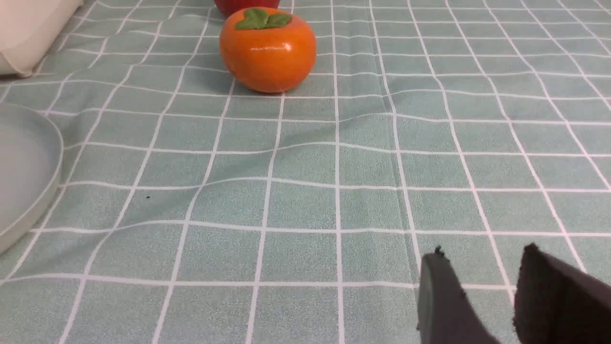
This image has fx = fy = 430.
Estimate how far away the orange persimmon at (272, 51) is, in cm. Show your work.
Physical span ≈ 8.3 cm
Edge pixels: (222, 27), (311, 70)
Apparent span = √((311 - 222)² + (70 - 27)²) = 99 px
Depth = focal length × physical span / apparent span = 430 × 8.3 / 99 = 36.1 cm
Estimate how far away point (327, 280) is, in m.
0.248
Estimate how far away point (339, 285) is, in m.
0.246
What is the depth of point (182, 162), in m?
0.322
